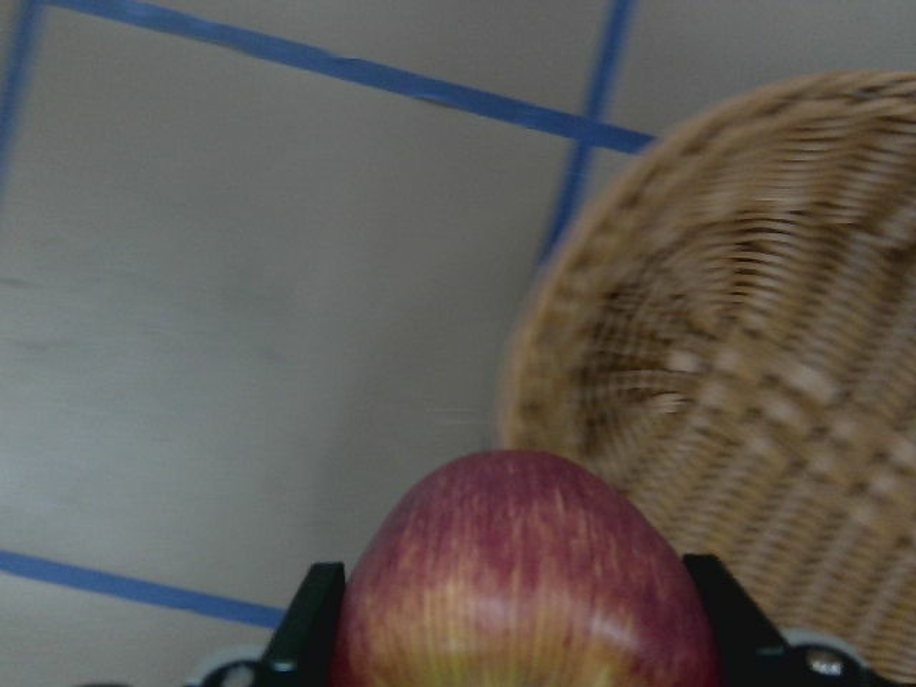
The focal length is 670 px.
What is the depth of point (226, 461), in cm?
28.9
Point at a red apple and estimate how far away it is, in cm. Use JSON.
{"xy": [513, 573], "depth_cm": 12.6}
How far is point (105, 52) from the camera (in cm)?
27.1
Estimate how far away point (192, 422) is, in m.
0.29
